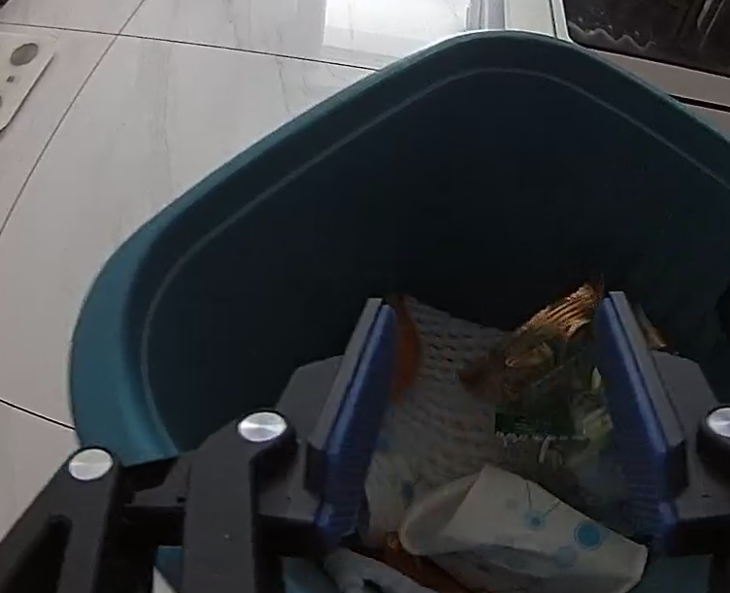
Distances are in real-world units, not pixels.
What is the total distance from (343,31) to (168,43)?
0.397m

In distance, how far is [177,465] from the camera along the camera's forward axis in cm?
8.6

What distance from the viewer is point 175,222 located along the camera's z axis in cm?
14.1

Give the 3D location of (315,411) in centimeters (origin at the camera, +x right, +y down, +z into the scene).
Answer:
(-0.8, 1.8, 9.2)

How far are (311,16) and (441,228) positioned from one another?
1.189 m

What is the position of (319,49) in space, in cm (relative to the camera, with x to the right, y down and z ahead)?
(-11.0, -51.7, 119.5)

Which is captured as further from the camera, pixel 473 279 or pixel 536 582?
pixel 473 279

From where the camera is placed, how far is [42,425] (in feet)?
2.529

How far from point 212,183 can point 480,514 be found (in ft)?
0.504

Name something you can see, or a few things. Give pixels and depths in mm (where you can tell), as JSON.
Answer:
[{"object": "teal bin", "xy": [256, 271], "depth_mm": 174}, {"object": "white foam net", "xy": [460, 359]}, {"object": "dark counter", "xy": [683, 18], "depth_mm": 658}]

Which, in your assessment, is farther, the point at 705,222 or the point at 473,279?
the point at 473,279

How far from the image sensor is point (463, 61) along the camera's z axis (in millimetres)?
180

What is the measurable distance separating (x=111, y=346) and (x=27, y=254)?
930 mm

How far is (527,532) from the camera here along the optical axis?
20.9 cm

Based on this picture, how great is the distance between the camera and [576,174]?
0.698 feet

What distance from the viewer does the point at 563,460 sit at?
22.5 centimetres

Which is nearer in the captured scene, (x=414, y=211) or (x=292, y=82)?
(x=414, y=211)

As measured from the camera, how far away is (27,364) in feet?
2.646
